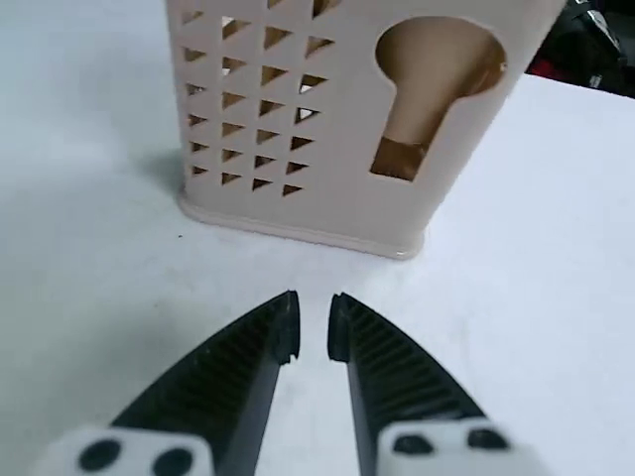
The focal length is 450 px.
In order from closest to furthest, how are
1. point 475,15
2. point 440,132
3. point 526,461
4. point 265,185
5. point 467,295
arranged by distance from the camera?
point 526,461 < point 475,15 < point 440,132 < point 265,185 < point 467,295

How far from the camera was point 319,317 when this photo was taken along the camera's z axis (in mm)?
222

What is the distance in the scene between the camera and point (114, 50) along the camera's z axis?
0.323 m

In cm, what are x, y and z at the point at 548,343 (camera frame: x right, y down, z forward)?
(11.9, 5.6, 24.0)

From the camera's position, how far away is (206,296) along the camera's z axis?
0.217m

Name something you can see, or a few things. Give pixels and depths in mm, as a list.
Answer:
- basket [337,109]: 175 mm
- cup [428,109]: 178 mm

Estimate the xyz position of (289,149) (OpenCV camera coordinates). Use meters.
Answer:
(-0.015, -0.038, 0.192)

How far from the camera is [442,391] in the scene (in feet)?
0.299

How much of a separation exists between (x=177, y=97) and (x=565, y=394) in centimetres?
22.7

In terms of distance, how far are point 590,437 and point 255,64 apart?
0.733ft

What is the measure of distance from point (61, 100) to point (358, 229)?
0.205 m

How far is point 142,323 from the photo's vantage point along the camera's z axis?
202mm

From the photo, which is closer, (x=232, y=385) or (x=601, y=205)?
(x=232, y=385)

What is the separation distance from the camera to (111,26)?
1.118ft

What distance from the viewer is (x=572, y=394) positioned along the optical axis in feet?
0.736

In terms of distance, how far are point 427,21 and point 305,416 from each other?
160 mm

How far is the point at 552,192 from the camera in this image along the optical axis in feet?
1.050

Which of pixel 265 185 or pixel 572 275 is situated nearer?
pixel 265 185
